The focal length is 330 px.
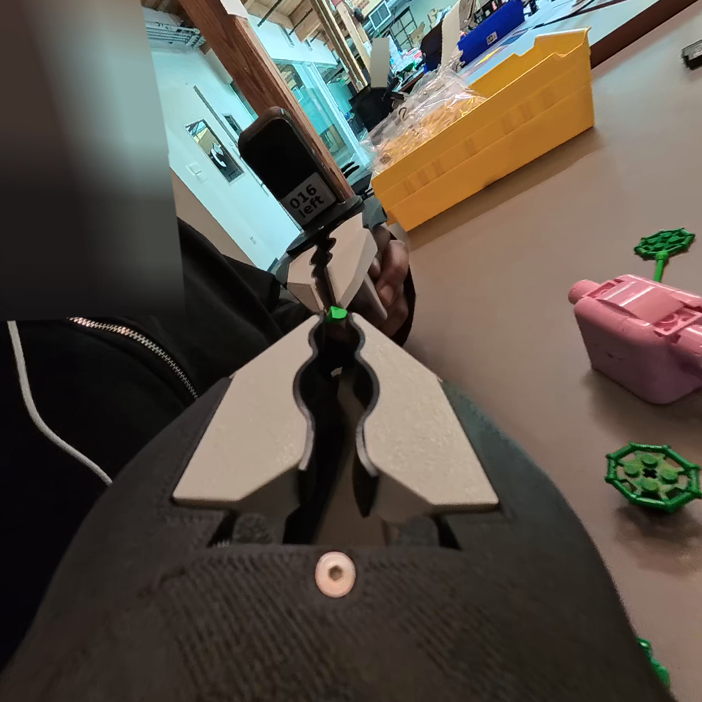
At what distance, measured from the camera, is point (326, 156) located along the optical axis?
1768 millimetres

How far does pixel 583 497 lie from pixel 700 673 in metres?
0.061

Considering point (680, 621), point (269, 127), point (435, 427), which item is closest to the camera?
point (435, 427)

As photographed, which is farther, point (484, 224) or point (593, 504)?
point (484, 224)

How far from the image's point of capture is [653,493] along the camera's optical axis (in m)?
0.138

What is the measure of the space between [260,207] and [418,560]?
520.7 centimetres

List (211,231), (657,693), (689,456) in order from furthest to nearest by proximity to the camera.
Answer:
(211,231), (689,456), (657,693)

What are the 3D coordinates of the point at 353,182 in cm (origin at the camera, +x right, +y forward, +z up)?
(0.4, 270.3, 139.8)

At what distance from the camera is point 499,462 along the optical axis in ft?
0.242

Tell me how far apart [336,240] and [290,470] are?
0.162m

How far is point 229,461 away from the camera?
0.231 feet

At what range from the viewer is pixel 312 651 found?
0.142 ft

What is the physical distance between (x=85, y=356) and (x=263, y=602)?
0.200 meters

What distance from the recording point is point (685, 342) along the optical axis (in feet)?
0.477

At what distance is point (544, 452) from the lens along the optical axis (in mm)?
190

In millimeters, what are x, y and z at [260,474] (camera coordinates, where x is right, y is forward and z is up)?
(-19, 68, -25)

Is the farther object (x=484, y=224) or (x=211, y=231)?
(x=211, y=231)

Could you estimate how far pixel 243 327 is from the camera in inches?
11.61

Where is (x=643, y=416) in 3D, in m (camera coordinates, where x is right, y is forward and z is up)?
(0.147, 0.175, -0.032)

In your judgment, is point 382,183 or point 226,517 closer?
point 226,517

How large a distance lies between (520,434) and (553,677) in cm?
17.9

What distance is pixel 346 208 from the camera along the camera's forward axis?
0.243 meters

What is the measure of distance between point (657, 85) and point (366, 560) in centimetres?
61.4
